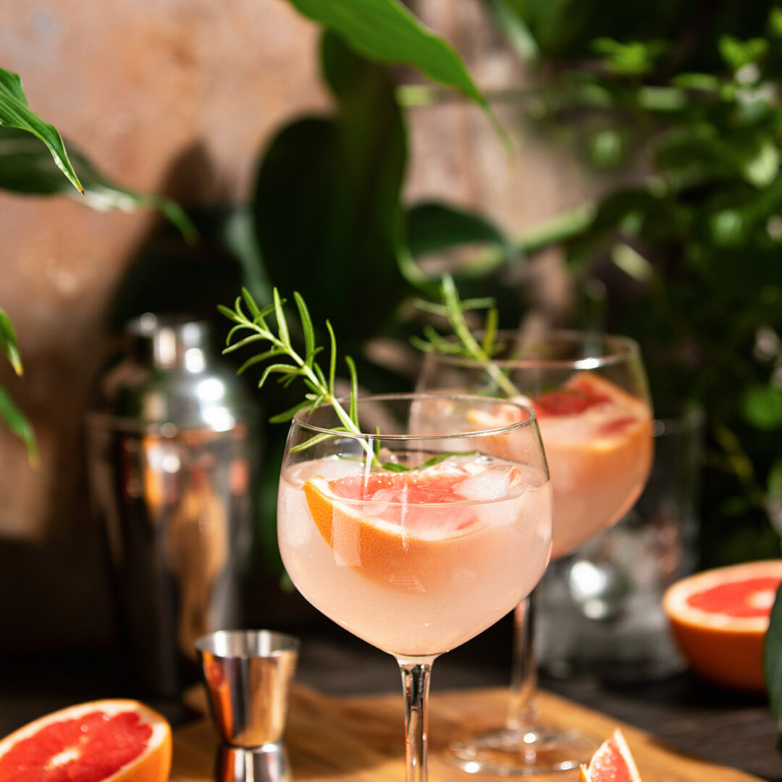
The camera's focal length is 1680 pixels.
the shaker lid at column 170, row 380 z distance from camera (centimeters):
91
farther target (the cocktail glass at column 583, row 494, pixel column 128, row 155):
pixel column 128, row 155
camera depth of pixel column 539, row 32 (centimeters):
106
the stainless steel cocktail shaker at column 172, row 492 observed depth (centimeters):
91
